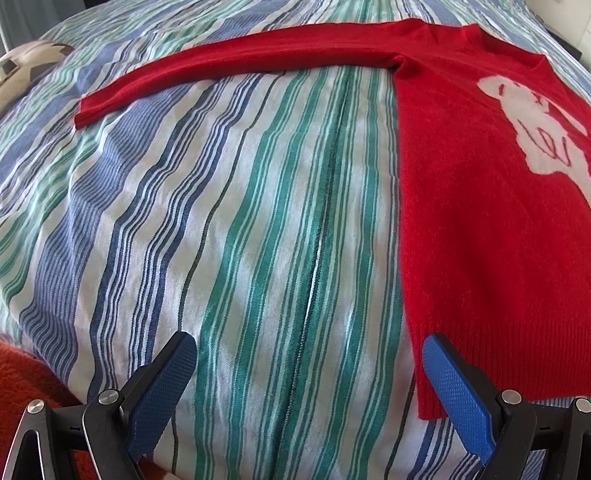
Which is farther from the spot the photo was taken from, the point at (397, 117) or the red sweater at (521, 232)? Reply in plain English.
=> I'd go with the point at (397, 117).
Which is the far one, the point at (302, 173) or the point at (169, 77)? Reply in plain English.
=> I think the point at (169, 77).
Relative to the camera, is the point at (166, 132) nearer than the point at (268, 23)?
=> Yes
